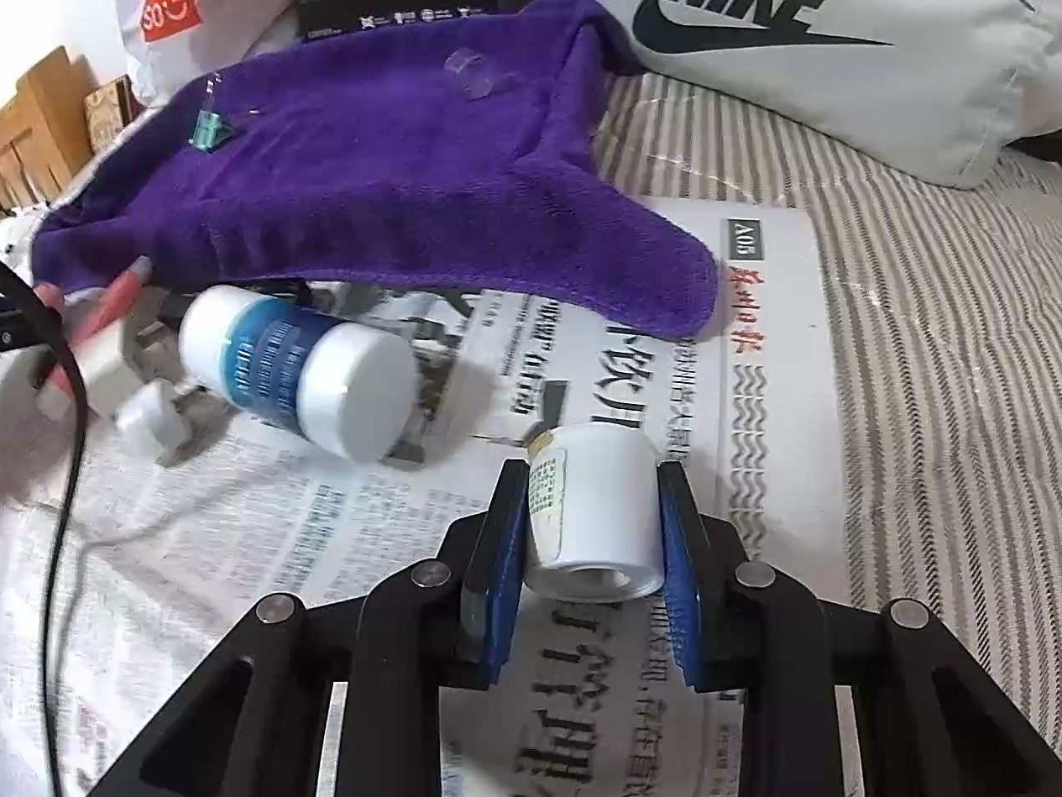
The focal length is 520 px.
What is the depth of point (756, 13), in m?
0.22
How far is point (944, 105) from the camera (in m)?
0.19
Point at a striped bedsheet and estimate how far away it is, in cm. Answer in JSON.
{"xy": [1003, 362], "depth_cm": 15.2}
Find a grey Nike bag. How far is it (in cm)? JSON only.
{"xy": [860, 18], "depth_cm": 18.7}
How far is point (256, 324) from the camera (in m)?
0.12
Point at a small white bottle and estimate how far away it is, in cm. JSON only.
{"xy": [596, 513], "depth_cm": 9.4}
